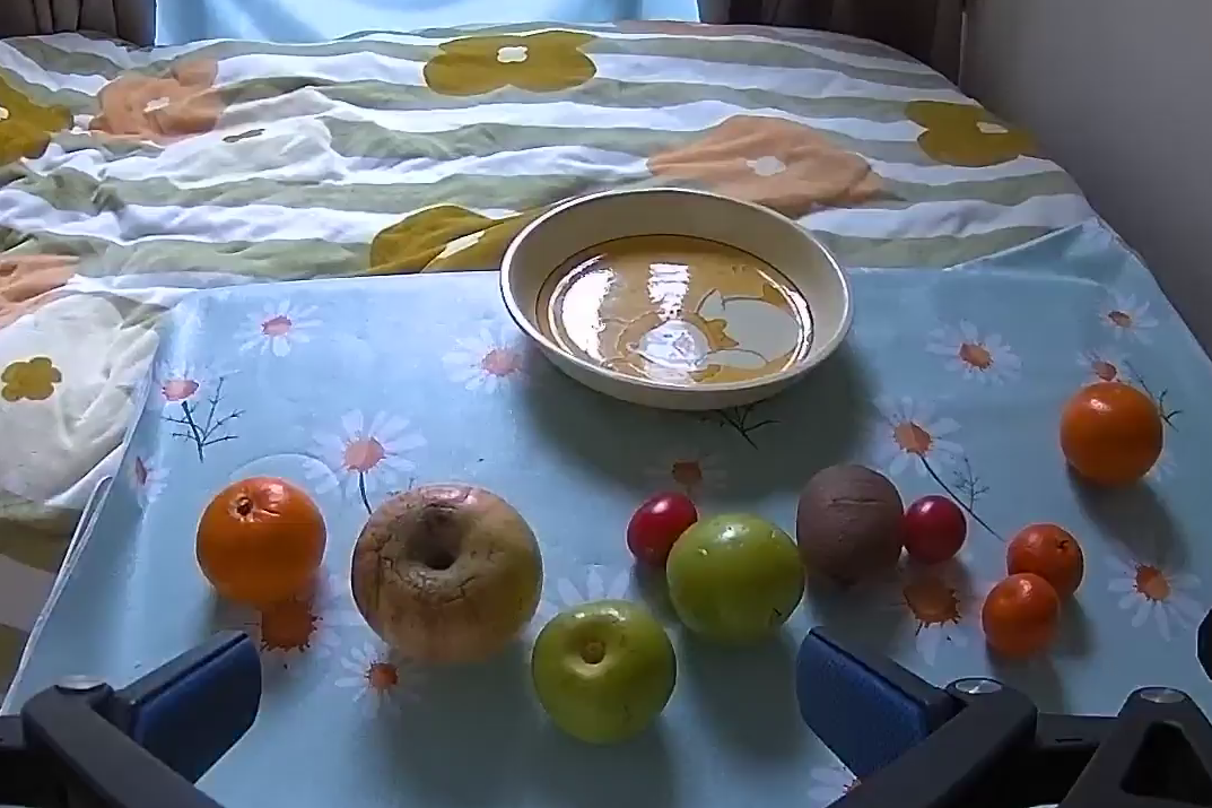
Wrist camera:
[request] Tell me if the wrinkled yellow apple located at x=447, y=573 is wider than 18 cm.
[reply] nope
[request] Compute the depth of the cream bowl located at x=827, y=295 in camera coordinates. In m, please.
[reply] About 0.468 m.
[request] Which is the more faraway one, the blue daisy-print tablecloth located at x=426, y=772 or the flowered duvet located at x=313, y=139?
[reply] The flowered duvet is deeper.
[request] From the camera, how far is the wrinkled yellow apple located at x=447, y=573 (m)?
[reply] It's about 0.305 m away.
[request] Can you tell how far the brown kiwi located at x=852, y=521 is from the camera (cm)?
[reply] The camera is 33.9 cm from the brown kiwi located at x=852, y=521.
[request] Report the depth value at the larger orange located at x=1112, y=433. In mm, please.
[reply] Somewhere near 361 mm.
